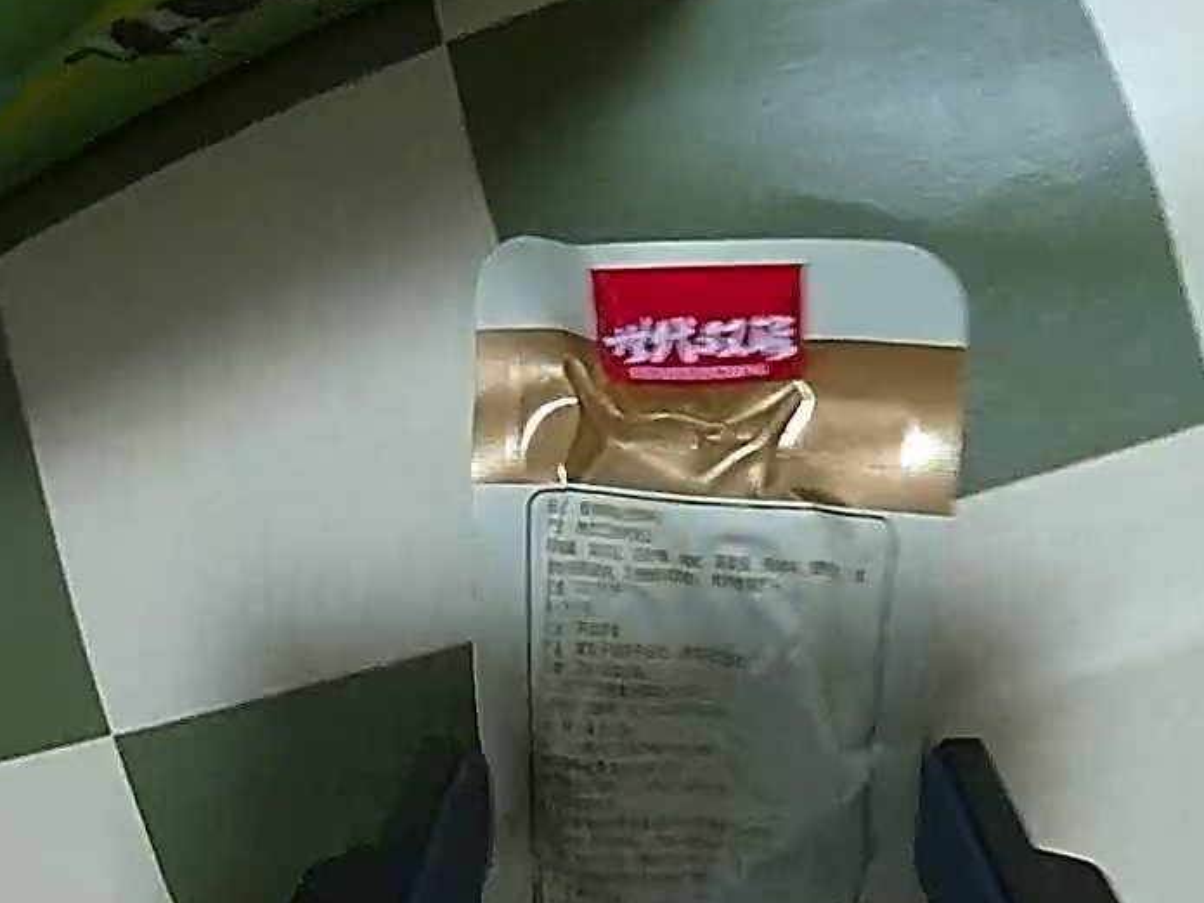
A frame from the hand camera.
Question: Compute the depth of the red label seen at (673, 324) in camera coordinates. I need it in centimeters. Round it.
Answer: about 12 centimeters

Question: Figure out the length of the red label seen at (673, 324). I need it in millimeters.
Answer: about 22 millimeters

